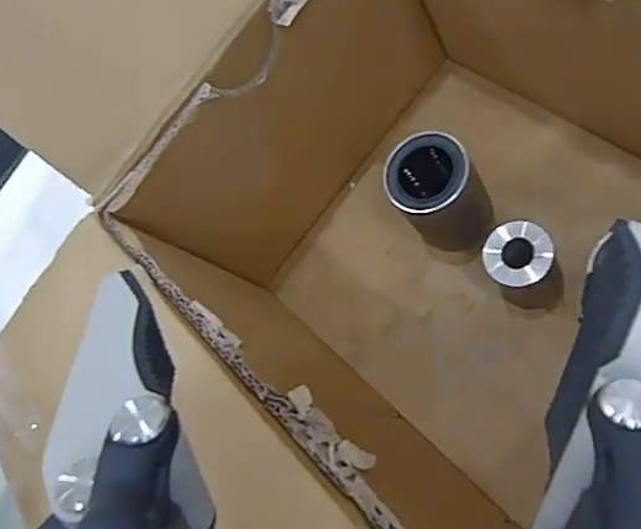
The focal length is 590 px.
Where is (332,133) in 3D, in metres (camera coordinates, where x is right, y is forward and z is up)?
(0.005, 0.390, 0.086)

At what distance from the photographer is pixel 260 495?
220mm

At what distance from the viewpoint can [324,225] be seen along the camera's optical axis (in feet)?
1.41

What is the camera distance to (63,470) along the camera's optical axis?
8.9 cm

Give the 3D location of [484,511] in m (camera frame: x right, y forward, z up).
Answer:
(0.082, 0.292, -0.128)

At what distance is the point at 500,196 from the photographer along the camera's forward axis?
0.37 meters

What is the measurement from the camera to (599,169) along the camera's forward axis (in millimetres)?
346

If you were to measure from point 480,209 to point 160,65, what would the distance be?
19.1 centimetres

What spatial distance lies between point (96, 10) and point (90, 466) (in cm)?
27.7

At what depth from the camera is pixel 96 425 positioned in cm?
9.4

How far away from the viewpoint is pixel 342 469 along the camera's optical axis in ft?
0.72

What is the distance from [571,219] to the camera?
0.35m

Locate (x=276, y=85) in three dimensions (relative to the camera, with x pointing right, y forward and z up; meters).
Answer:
(-0.027, 0.335, 0.101)

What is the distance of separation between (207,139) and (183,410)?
0.492ft

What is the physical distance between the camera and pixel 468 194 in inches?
12.49

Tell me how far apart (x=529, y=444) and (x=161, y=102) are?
10.67 inches

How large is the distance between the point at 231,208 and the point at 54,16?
0.14m
